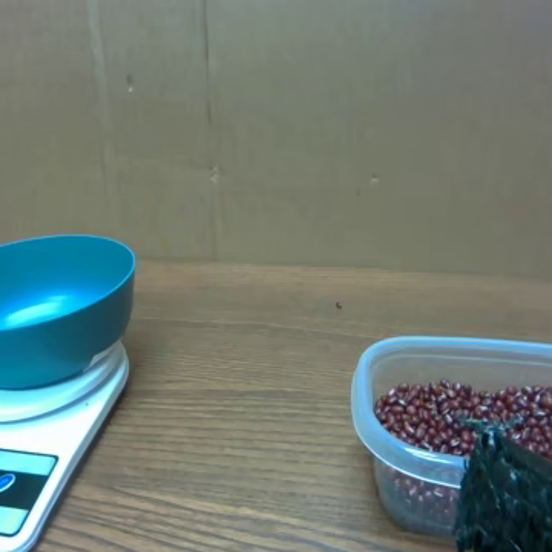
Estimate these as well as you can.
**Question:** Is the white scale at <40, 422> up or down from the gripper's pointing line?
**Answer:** Down.

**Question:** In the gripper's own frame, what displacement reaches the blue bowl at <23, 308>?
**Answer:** Left: 18.9 centimetres, then down: 14.6 centimetres, then forward: 32.4 centimetres.

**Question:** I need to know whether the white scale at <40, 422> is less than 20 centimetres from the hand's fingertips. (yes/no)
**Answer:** No.

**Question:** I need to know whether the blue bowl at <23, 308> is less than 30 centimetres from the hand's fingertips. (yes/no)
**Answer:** No.

